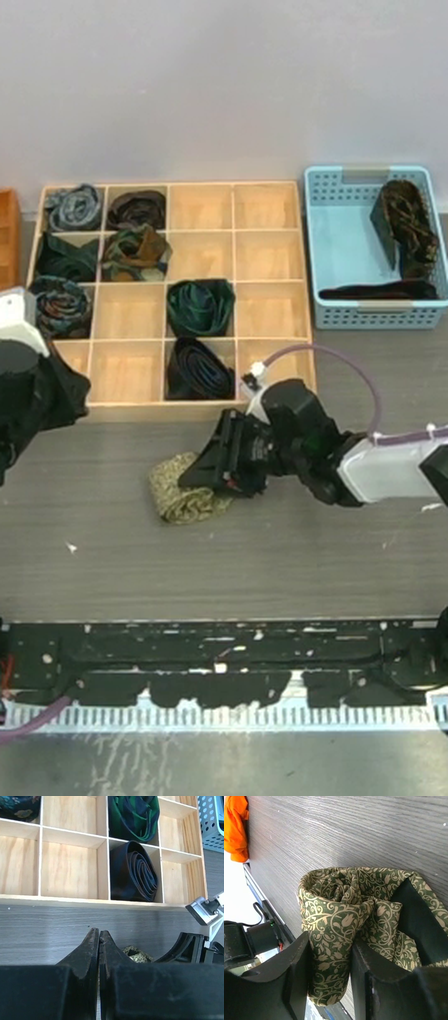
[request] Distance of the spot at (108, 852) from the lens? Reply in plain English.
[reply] Along the camera's viewing axis, the spot at (108, 852) is 33.5 centimeters out.
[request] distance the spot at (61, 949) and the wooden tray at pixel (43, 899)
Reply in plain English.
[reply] The straight-line distance between the spot at (61, 949) and the wooden tray at pixel (43, 899) is 9.4 centimeters.
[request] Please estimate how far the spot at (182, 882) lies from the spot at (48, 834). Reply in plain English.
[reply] As the crow flies, the spot at (182, 882) to the spot at (48, 834) is 29.9 centimeters.
